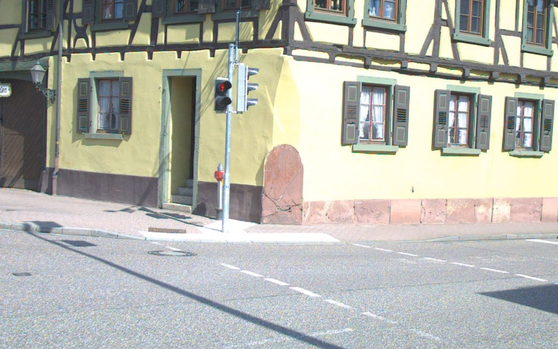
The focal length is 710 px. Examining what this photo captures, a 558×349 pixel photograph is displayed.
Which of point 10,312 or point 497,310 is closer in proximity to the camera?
point 10,312

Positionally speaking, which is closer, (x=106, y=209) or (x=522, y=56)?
(x=106, y=209)

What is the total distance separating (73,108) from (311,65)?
8777 mm

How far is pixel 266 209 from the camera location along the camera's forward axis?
618 inches

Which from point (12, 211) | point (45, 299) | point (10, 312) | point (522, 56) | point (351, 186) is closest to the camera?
point (10, 312)

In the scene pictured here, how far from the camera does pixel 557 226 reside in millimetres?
19005

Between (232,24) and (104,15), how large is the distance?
4728mm

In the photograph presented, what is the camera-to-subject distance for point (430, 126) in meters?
17.6

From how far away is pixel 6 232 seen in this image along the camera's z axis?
1281 cm

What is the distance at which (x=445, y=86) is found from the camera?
1765cm

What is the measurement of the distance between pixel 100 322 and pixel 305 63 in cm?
1051

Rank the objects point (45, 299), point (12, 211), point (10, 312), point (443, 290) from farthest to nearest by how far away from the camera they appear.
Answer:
1. point (12, 211)
2. point (443, 290)
3. point (45, 299)
4. point (10, 312)

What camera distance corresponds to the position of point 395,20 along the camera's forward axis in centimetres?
1655

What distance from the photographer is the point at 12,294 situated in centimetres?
719

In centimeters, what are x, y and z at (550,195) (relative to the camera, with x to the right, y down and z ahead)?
(765, 56, 1981)

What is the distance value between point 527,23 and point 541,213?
4.99 metres

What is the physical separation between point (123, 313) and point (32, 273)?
240cm

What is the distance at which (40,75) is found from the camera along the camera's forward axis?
62.2 ft

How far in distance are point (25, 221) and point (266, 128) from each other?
5.38m

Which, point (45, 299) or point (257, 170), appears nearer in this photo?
point (45, 299)

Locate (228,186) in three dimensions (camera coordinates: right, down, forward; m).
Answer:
(-1.15, 0.27, 16.15)

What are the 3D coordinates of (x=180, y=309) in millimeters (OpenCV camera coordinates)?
(-940, 1233, 6779)

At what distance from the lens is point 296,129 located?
16090 mm
